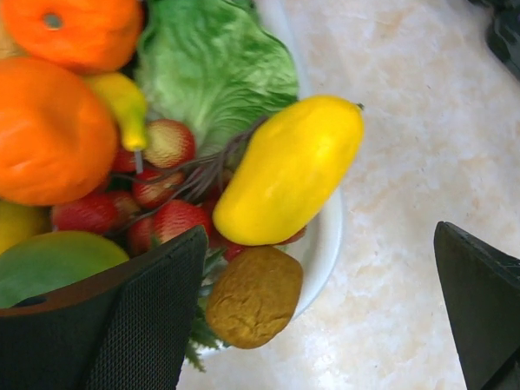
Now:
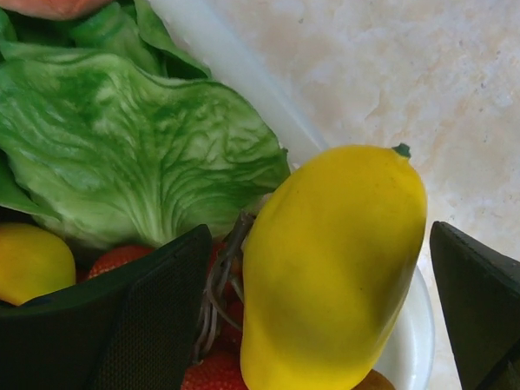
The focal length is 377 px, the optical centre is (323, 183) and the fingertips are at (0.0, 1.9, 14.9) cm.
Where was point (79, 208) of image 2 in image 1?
[168, 85]
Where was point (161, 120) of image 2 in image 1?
[248, 50]
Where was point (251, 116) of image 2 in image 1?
[291, 69]
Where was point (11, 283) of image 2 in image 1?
[116, 97]
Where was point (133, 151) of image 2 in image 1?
[221, 63]
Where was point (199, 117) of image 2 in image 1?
[265, 59]
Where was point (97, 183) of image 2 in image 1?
[189, 74]
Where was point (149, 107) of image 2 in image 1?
[248, 40]
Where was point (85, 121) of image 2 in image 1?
[212, 34]
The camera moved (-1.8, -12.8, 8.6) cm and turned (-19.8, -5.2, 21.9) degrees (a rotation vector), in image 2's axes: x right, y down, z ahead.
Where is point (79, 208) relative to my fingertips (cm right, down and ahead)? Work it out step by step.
Match in image 1: (168, 85)
Lens distortion: small
Without the rotation = (168, 85) rotated by (19.8, 5.2, -21.9) degrees = (135, 7)
Parallax in y = 7 - 208 = -201 px
Pixels from centre = 7 - 183 = -176 px
Depth = (focal length × move down - pixels from centre × move ahead) / parallax = (377 × (-12.8) - (-176) × 8.6) / (-201) = (-4825.6 - (-1513.6)) / (-201) = -3312 / (-201) = 16.5 cm
Right of the camera = (x - centre x) × depth / focal length = (79 - 323) × 16.5 / 377 = -10.7 cm
Down from the camera = (y - centre y) × depth / focal length = (208 - 183) × 16.5 / 377 = 1.1 cm
From the fingertips = (right, down, depth) - fingertips = (-10.7, 1.1, 16.5) - (0.0, 1.9, 14.9) = (-10.7, -0.8, 1.6) cm
Between the fingers? no
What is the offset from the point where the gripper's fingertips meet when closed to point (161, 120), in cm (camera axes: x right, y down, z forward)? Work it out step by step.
Match in image 1: (248, 50)
Lens distortion: small
Without the rotation = (248, 50) rotated by (19.8, 5.2, -21.9) degrees = (193, -74)
Parallax in y = -74 - 120 = -194 px
Pixels from centre = -74 - 183 = -257 px
Depth = (focal length × move down - pixels from centre × move ahead) / parallax = (377 × (-12.8) - (-257) × 8.6) / (-194) = (-4825.6 - (-2210.2)) / (-194) = -2615.4 / (-194) = 13.5 cm
Right of the camera = (x - centre x) × depth / focal length = (161 - 323) × 13.5 / 377 = -5.8 cm
Down from the camera = (y - centre y) × depth / focal length = (120 - 183) × 13.5 / 377 = -2.3 cm
From the fingertips = (right, down, depth) - fingertips = (-5.8, -2.3, 13.5) - (0.0, 1.9, 14.9) = (-5.8, -4.2, -1.4) cm
Between the fingers? no
